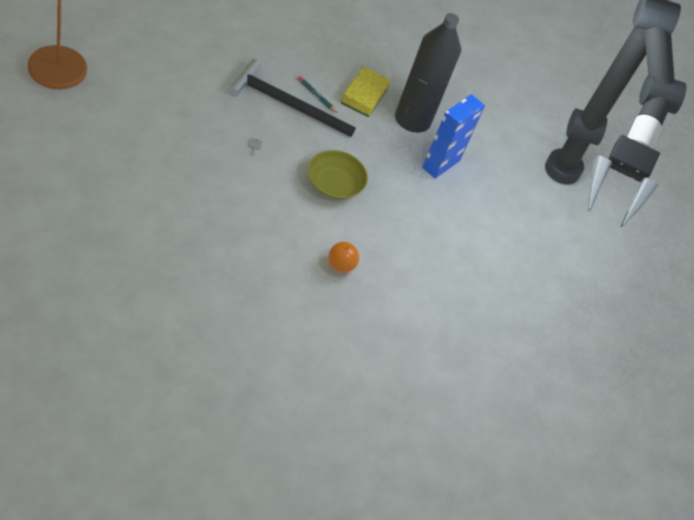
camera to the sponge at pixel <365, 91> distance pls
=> 2.73 m
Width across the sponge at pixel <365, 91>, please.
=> 0.08 m
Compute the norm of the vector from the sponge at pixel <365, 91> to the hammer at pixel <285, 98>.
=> 0.19 m
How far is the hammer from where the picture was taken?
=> 2.67 m
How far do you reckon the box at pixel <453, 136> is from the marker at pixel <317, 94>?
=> 0.36 m
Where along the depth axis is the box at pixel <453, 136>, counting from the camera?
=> 2.55 m
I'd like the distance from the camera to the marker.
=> 2.72 m
